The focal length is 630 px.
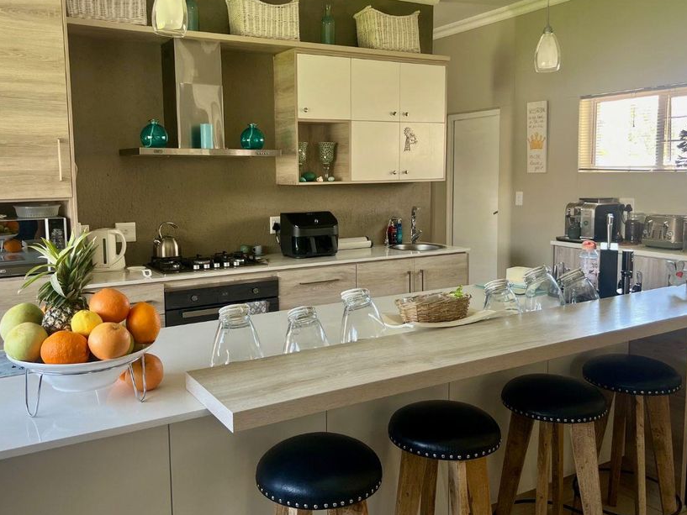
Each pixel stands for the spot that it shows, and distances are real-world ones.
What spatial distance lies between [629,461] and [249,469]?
1932 millimetres

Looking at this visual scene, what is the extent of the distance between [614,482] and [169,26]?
2488 millimetres

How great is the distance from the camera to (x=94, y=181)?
3800 millimetres

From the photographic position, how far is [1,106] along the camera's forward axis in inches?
121

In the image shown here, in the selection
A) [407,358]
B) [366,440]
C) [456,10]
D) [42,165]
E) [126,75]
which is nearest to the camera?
[407,358]

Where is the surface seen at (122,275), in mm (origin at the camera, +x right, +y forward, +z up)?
(-1250, 3538, -99)

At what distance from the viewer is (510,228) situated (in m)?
5.78

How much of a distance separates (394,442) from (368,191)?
323cm

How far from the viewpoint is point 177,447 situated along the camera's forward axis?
1.63 meters

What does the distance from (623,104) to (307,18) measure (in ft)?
8.00

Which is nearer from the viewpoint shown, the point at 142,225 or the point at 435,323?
the point at 435,323

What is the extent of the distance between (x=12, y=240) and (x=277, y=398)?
94.8 inches

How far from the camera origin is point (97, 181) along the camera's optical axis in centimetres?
381

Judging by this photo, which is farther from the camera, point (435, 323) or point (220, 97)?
point (220, 97)

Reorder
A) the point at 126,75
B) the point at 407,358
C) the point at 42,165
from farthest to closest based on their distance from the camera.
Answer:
the point at 126,75 → the point at 42,165 → the point at 407,358

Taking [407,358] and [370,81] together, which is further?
[370,81]

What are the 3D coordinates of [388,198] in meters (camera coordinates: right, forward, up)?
(0.36, 5.02, 0.47)

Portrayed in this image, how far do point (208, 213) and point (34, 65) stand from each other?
4.73ft

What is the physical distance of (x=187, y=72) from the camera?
3.75 meters

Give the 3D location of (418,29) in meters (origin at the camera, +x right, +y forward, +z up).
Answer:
(0.56, 4.73, 1.71)

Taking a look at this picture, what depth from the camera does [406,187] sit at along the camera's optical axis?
5.08 m

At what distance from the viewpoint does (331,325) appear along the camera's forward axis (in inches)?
91.6

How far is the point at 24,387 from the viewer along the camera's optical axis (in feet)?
5.63
